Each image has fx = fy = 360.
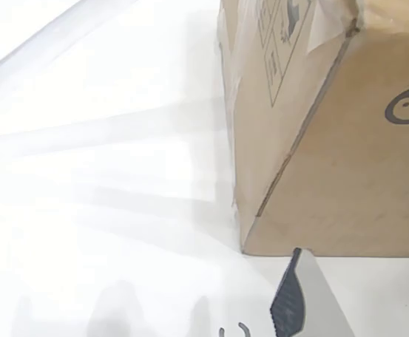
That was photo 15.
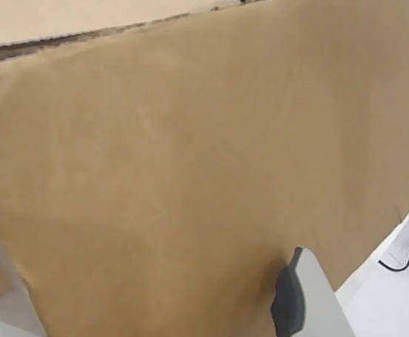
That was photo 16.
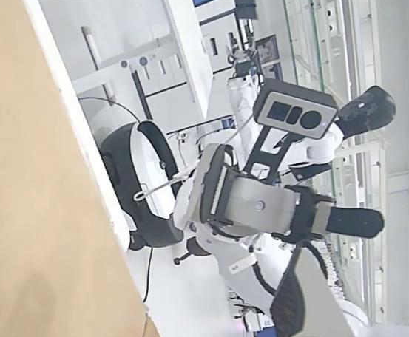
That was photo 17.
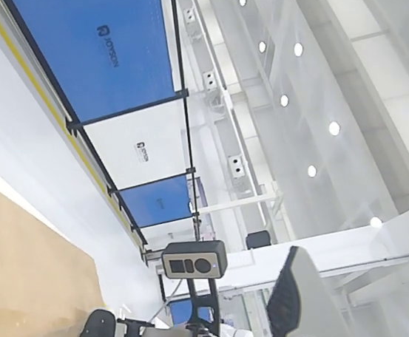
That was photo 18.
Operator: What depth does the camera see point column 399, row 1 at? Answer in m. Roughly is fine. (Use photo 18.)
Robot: Roughly 5.38 meters
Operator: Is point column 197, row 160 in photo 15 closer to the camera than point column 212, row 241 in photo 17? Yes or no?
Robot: Yes
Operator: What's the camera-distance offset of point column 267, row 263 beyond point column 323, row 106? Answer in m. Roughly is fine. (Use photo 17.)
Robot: Roughly 0.05 meters
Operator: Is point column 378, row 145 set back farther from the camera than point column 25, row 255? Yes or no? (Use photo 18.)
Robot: Yes
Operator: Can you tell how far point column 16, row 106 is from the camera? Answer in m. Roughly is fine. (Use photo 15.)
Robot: Roughly 0.31 meters
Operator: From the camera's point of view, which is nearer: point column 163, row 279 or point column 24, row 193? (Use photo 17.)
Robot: Point column 24, row 193
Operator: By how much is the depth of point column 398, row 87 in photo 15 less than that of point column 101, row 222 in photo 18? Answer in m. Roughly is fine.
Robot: 3.48 meters
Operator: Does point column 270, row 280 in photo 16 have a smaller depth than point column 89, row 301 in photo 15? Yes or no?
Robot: Yes
